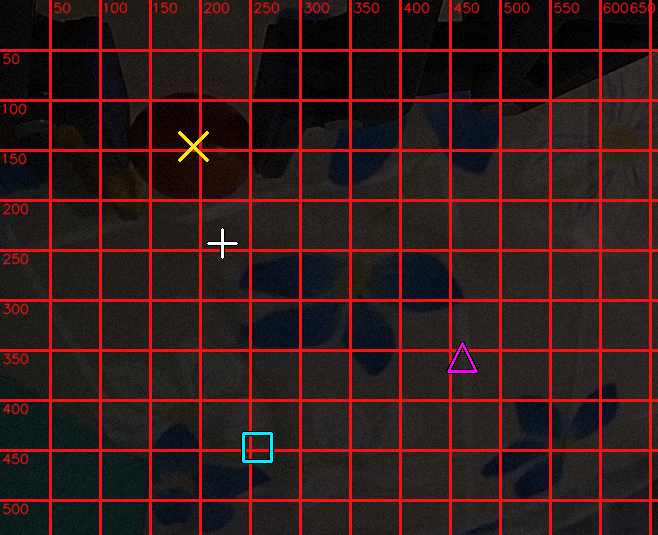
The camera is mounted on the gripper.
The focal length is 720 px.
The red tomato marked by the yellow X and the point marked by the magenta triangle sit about 28.3 centimeters from each other.
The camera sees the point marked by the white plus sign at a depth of 32.1 centimeters.
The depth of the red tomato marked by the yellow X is 13.0 centimeters.
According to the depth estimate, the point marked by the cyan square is 41.4 centimeters from the camera.
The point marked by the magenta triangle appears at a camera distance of 38.6 centimeters.
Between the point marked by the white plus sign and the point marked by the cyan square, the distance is 14.9 centimeters.
